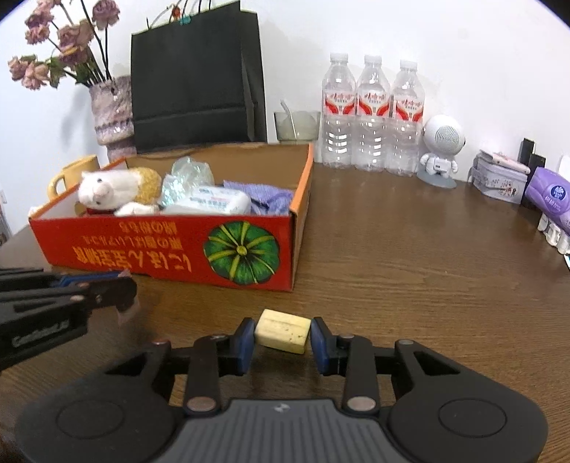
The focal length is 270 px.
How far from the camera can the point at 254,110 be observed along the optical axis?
45.6 cm

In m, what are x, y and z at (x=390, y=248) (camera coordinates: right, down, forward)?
(0.110, 0.017, 0.269)

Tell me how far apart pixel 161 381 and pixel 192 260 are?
0.498 feet

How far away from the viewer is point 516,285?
206 millimetres

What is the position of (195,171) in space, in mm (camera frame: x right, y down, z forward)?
(-112, -78, 327)

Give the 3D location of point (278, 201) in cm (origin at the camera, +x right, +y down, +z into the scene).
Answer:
(-0.8, -3.5, 31.0)

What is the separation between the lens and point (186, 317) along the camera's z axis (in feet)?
0.63

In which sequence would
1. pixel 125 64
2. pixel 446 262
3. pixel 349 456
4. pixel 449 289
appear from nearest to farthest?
pixel 349 456
pixel 449 289
pixel 446 262
pixel 125 64

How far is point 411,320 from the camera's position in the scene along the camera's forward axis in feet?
0.60

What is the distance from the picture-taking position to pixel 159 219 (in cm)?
19.2

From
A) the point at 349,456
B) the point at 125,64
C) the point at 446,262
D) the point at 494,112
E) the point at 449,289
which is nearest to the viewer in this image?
the point at 349,456

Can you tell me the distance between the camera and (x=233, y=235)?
7.49 inches

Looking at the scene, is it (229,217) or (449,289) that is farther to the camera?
(449,289)

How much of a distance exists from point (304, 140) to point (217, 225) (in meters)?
0.34

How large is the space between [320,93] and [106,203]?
0.42m

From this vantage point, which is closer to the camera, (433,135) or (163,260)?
(163,260)

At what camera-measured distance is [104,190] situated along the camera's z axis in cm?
26.7

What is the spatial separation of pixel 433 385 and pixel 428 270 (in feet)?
0.68

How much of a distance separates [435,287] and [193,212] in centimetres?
22.1

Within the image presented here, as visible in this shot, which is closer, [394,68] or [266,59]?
[394,68]

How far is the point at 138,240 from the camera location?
207 mm

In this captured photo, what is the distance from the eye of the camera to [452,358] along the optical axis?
0.490 ft

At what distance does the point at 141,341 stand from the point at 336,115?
448 millimetres
